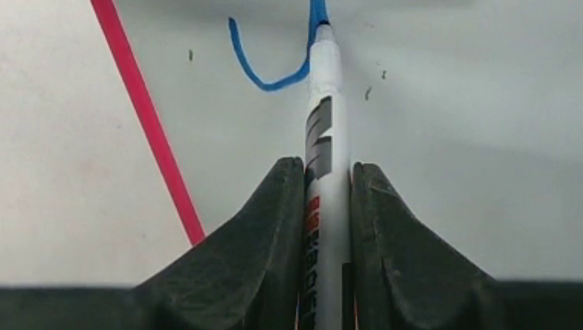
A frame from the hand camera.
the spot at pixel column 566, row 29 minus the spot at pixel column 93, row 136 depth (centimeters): -26
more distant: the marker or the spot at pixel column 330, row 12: spot at pixel column 330, row 12
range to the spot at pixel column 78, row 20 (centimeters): 45
